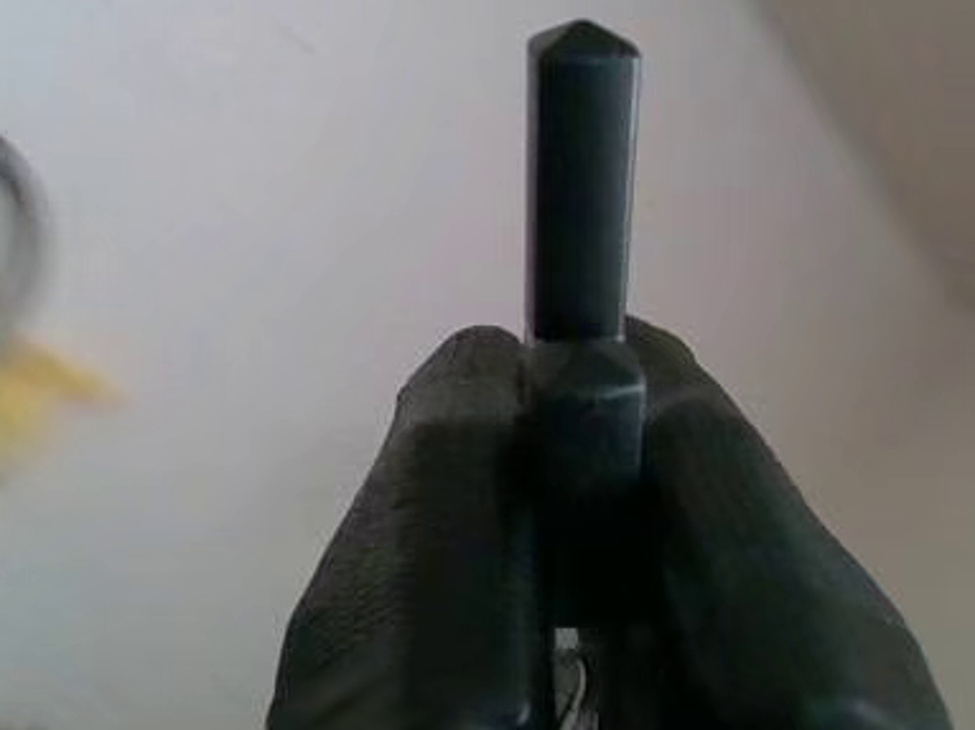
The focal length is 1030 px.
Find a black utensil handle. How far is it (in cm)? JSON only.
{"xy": [581, 179], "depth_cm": 7.6}
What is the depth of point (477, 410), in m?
0.079
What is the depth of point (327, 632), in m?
0.062
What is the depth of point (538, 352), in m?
0.079
